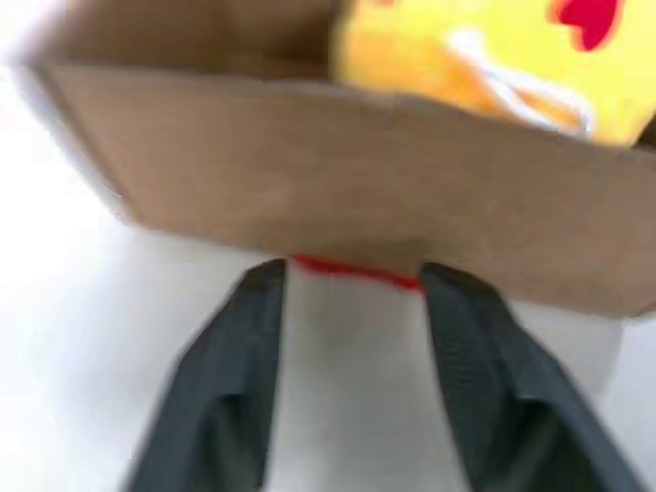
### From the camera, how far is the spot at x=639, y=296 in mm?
102

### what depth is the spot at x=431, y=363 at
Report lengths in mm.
93

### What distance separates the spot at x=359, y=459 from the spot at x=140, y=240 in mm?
88

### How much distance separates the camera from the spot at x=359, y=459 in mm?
84

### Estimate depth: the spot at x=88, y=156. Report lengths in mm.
98

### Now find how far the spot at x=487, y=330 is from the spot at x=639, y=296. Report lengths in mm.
64

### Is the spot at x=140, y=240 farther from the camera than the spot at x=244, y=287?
Yes

